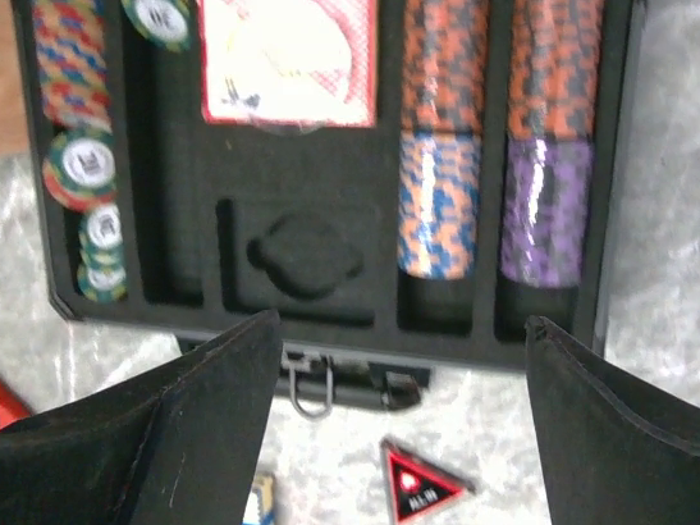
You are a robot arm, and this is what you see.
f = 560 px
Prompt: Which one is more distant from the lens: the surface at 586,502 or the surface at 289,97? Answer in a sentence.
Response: The surface at 289,97 is more distant.

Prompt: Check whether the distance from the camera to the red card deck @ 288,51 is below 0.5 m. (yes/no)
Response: yes

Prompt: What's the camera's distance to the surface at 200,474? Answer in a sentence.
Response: I'd estimate 0.102 m.

